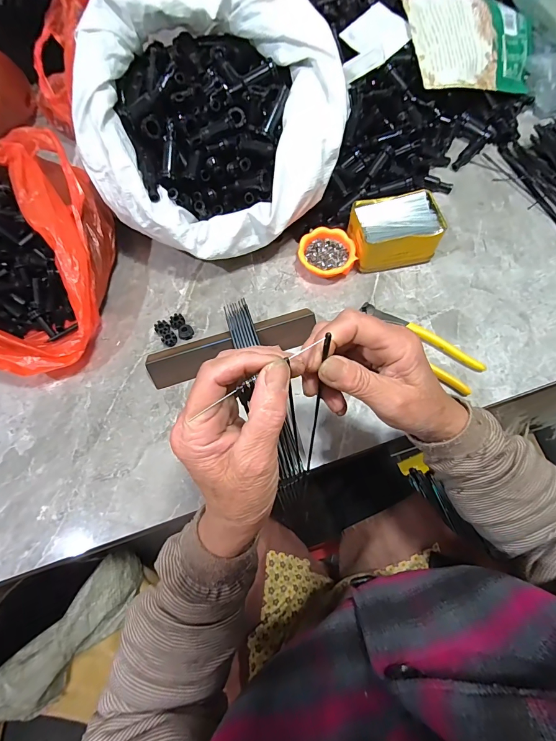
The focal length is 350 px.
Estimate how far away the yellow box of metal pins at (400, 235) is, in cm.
47.8
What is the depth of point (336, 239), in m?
0.47
